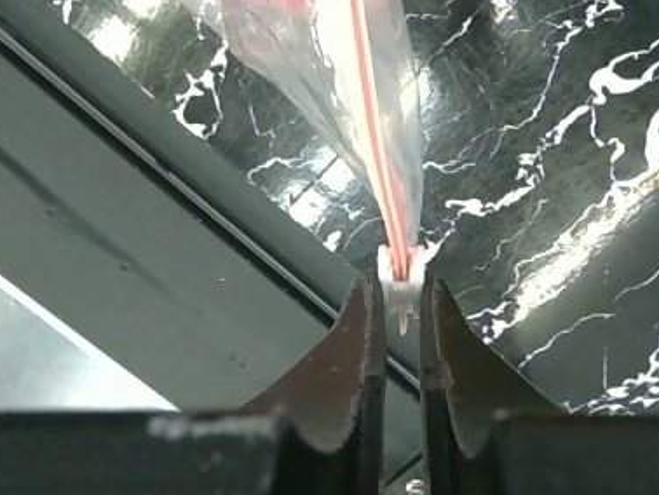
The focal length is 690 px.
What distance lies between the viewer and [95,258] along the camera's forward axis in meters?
0.440

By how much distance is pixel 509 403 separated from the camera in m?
0.081

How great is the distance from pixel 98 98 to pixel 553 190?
26.4cm

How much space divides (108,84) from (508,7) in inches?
8.86

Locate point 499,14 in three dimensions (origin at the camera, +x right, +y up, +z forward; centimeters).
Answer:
(8.8, 12.0, 33.8)

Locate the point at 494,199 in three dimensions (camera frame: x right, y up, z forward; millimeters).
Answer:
(94, 27, 381)

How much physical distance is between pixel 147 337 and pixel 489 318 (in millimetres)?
218

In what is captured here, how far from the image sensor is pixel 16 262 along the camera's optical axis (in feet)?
1.480

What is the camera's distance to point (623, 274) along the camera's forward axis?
1.266 feet

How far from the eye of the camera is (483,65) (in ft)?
1.149

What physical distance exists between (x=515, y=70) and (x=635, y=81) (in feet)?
0.210

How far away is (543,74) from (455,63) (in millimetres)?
47

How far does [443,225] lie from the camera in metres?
0.393

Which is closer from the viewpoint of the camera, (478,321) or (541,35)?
(541,35)

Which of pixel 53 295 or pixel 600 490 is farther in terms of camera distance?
pixel 53 295

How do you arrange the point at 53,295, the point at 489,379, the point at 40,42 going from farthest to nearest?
the point at 53,295
the point at 40,42
the point at 489,379

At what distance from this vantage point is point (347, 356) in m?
0.100

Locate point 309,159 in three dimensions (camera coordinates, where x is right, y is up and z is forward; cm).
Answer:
(-1.1, 5.0, 39.1)

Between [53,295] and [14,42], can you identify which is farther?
[53,295]

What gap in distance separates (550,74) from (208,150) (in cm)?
19.6

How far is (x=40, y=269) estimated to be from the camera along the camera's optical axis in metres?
0.450

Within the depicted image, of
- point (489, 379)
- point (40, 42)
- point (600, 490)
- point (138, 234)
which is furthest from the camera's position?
point (138, 234)

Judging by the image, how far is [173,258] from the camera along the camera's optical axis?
43.1cm
